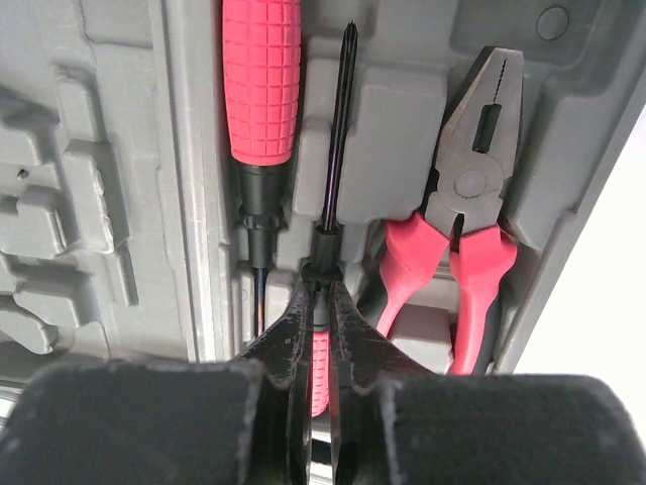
Answer true or false: in the wrist camera view, the gripper is to the right of the bedded pliers at [474, 161].
Answer:
false
Assuming the lens faces south, is the bedded pliers at [474, 161] east or west of the screwdriver at [260, 29]?
Answer:
west
In a Cartesian frame with y pointing up over the image, would subtracting the y of the screwdriver at [260, 29] from the y of the bedded pliers at [474, 161] give a positive or negative number?
Answer:
negative
